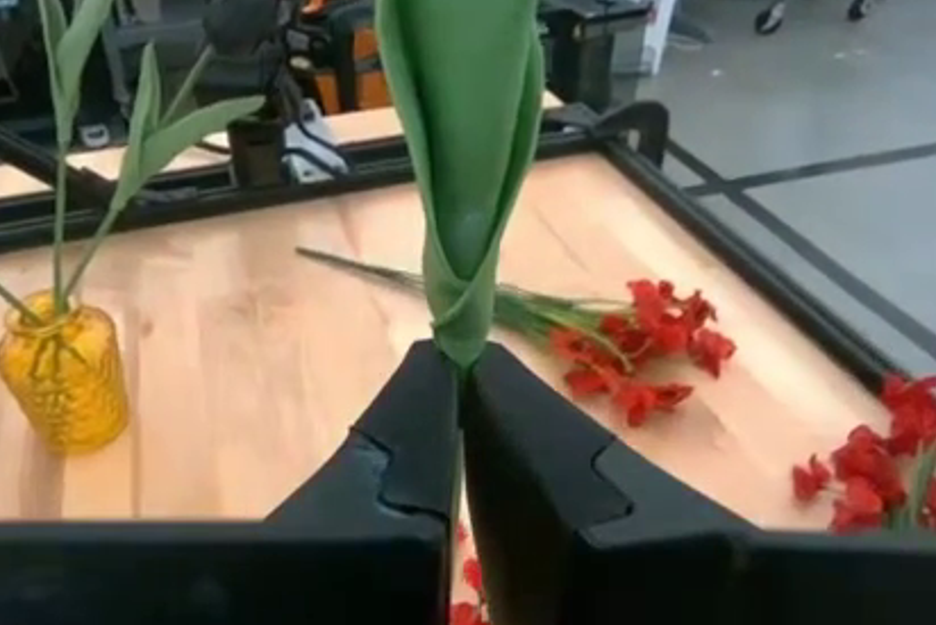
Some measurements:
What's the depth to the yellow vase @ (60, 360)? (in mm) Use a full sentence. The yellow vase @ (60, 360) is at a depth of 443 mm.
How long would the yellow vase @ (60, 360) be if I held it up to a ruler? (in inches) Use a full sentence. The overall length of the yellow vase @ (60, 360) works out to 4.2 in.
